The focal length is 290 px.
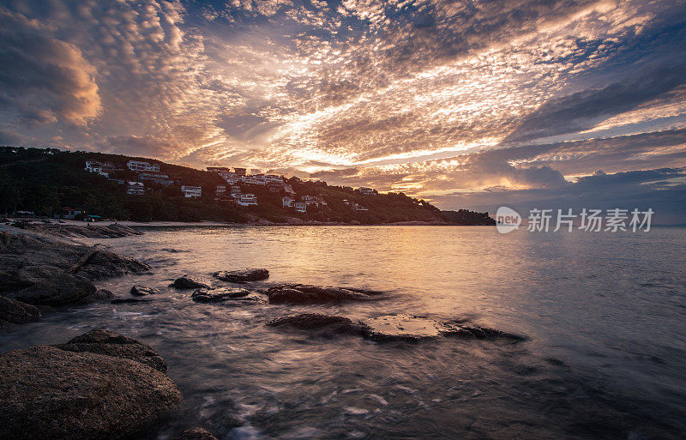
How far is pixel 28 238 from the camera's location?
15375mm

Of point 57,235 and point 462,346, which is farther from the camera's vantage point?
point 57,235

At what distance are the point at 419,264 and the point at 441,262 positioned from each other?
3.52 m

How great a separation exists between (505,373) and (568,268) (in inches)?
910

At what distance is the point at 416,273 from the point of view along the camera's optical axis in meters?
20.6

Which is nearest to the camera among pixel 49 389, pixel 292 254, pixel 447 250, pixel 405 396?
pixel 49 389

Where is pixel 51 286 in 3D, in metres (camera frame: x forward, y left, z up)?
(9.79, 9.72, -2.21)

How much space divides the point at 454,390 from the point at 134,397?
5374 mm

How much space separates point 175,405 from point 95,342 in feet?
7.53

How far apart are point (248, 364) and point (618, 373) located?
8365 mm

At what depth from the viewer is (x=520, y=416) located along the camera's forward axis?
4.92 meters

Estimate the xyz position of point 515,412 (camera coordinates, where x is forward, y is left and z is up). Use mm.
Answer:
(5031, -2966, -3297)

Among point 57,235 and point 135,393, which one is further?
point 57,235

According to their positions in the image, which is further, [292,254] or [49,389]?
[292,254]

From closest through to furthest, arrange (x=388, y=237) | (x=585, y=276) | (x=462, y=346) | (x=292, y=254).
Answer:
(x=462, y=346), (x=585, y=276), (x=292, y=254), (x=388, y=237)

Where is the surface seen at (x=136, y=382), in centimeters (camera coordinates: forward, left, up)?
(438, 308, -244)

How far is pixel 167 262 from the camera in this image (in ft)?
71.2

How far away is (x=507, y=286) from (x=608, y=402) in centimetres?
1205

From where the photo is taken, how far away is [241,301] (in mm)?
11555

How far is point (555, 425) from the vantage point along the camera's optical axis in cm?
471

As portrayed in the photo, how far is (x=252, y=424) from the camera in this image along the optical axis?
177 inches

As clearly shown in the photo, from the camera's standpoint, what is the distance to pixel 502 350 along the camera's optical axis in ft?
25.2

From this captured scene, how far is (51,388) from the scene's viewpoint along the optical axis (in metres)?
3.62
